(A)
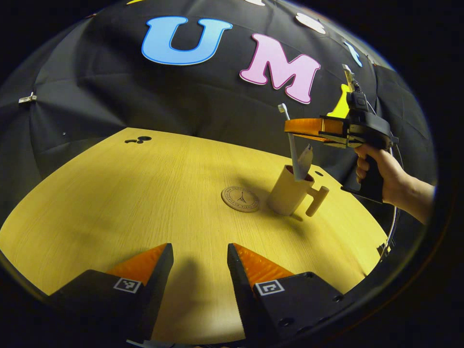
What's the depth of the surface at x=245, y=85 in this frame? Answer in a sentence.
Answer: The z-distance from the camera to the surface at x=245, y=85 is 20.3 inches.
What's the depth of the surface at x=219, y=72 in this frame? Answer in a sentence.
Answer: Along the camera's viewing axis, the surface at x=219, y=72 is 18.3 inches out.
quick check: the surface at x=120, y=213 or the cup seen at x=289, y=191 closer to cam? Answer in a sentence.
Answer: For the surface at x=120, y=213 versus the cup seen at x=289, y=191, closer to the camera is the surface at x=120, y=213.
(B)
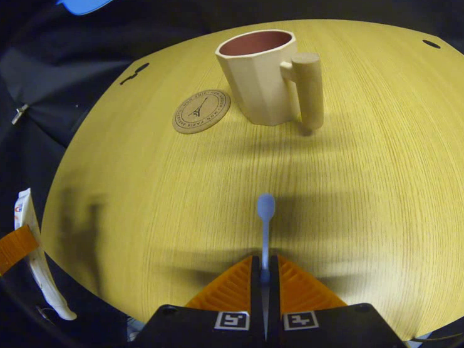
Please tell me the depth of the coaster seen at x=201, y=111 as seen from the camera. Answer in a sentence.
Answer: In camera coordinates, the coaster seen at x=201, y=111 has a depth of 10.6 inches.
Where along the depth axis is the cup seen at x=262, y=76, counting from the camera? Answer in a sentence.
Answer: The cup seen at x=262, y=76 has a depth from the camera of 6.1 inches.
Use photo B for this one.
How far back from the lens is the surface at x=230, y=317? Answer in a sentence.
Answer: The camera is separated from the surface at x=230, y=317 by 2.5 inches.
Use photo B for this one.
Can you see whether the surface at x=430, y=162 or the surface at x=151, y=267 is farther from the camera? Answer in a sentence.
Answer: Measured from the camera, the farther of the surface at x=430, y=162 and the surface at x=151, y=267 is the surface at x=151, y=267.
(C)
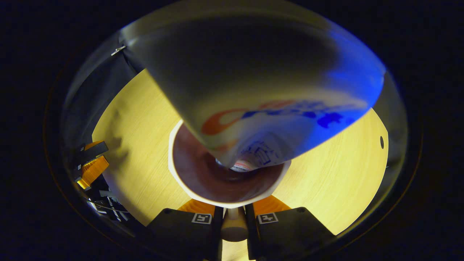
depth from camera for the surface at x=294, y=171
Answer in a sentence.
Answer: The camera's distance to the surface at x=294, y=171 comes out to 6.2 inches.
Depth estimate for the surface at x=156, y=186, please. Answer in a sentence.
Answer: The range from the camera to the surface at x=156, y=186 is 6.3 inches.
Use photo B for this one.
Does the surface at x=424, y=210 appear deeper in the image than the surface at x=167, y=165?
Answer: no
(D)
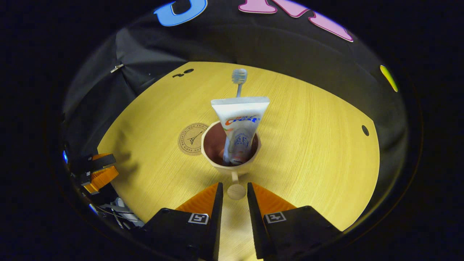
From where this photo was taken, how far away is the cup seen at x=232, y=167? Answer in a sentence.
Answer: In camera coordinates, the cup seen at x=232, y=167 has a depth of 4.9 inches.
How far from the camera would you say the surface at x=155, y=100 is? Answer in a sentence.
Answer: The surface at x=155, y=100 lies at roughly 14.7 inches from the camera.
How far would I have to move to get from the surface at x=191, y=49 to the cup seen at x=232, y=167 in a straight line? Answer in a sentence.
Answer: In the real scene, the surface at x=191, y=49 and the cup seen at x=232, y=167 are separated by 26.5 inches, point to point.
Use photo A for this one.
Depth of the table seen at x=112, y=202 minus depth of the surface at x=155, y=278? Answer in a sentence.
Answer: The depth of the table seen at x=112, y=202 minus the depth of the surface at x=155, y=278 comes out to 5.1 inches.
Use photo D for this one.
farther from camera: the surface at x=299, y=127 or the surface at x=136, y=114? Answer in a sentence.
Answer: As for the surface at x=299, y=127 and the surface at x=136, y=114, the farther away is the surface at x=136, y=114.
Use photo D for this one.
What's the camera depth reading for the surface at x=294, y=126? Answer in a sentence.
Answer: The camera sees the surface at x=294, y=126 at a depth of 10.0 inches.
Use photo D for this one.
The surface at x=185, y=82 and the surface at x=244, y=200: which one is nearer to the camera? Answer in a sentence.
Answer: Between the surface at x=185, y=82 and the surface at x=244, y=200, the one closer to the camera is the surface at x=244, y=200.
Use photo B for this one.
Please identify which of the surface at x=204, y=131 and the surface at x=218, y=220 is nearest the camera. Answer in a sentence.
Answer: Comparing the surface at x=204, y=131 with the surface at x=218, y=220, the nearer to the camera is the surface at x=218, y=220.
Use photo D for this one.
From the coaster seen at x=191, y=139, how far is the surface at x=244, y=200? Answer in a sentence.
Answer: From the coaster seen at x=191, y=139 to the surface at x=244, y=200 it is 7.4 inches.
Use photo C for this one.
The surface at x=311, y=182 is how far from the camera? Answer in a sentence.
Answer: The range from the camera to the surface at x=311, y=182 is 5.7 inches.
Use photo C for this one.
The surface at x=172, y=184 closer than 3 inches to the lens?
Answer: no
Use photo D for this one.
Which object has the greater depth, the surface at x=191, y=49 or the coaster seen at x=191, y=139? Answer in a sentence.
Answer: Checking the surface at x=191, y=49 against the coaster seen at x=191, y=139, the farther from the camera turns out to be the surface at x=191, y=49.
